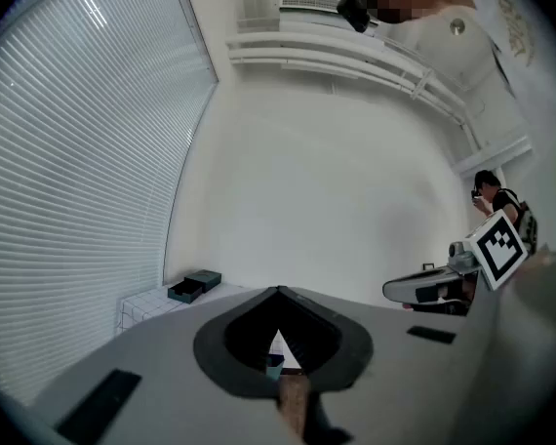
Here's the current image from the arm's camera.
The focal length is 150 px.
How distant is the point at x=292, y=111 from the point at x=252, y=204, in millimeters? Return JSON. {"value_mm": 931}
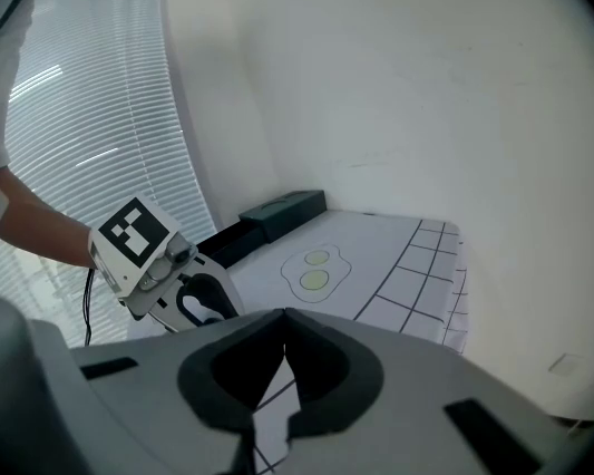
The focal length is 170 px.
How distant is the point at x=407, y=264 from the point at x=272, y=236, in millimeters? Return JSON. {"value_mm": 290}
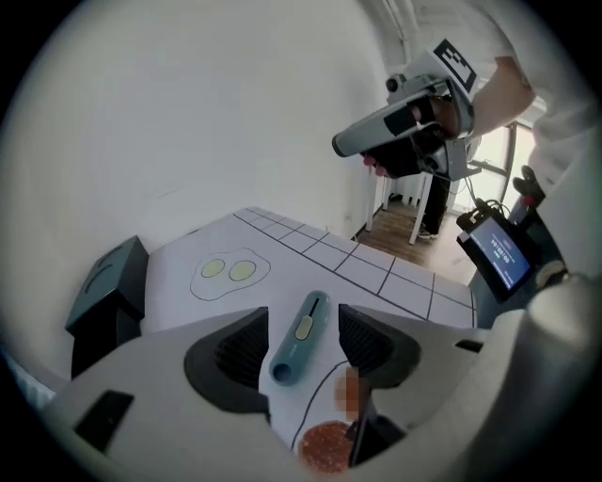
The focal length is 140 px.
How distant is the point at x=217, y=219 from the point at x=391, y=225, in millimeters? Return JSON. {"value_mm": 1875}
